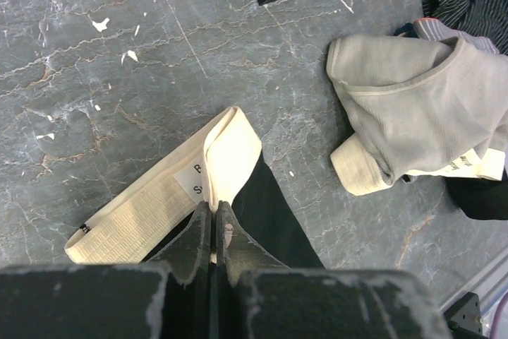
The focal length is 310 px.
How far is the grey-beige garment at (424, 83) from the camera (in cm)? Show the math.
Physical span: about 12.0 cm
Endpoints: (411, 39), (450, 162)
Span in the image = sqrt((450 - 411)^2 + (162 - 39)^2) = 129 px
Distance from the camera = focal length * physical span / span in the image = 310 * 12.0 / 129 = 28.8 cm
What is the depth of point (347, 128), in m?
0.305
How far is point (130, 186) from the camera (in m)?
0.195
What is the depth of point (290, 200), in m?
0.266
